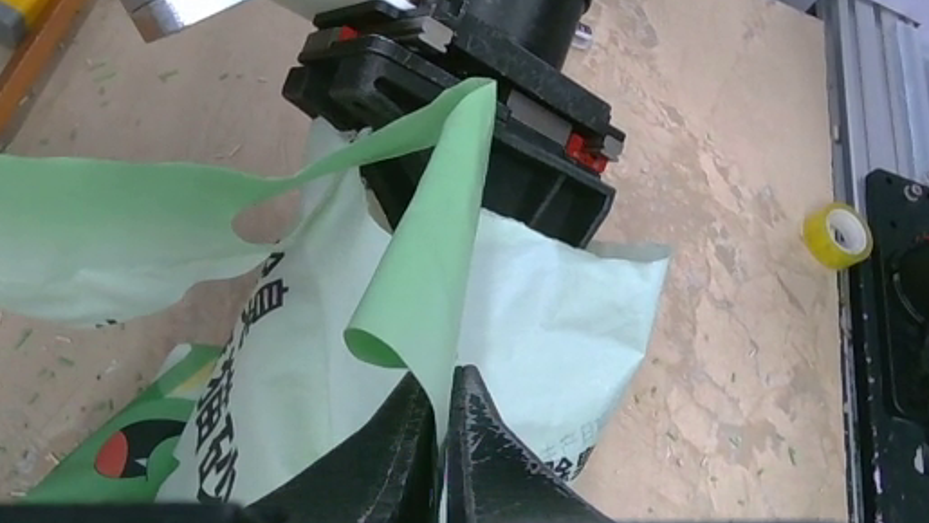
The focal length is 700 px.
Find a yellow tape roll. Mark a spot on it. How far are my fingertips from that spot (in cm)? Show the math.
Where the fingertips would meet: pixel (442, 382), depth ≈ 14.8 cm
Yellow tape roll: pixel (839, 238), depth ≈ 50.2 cm
Forward = object depth - fingertip depth = 50.2 - 14.8 = 35.4 cm
Right of the fingertips ≈ 26.6 cm
Down from the fingertips ≈ -4.3 cm
Total distance = sqrt(forward^2 + right^2 + down^2) = sqrt(35.4^2 + 26.6^2 + (-4.3)^2) = 44.5 cm
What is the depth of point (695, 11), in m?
0.574
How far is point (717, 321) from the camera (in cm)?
46.0
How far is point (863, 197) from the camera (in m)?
0.547
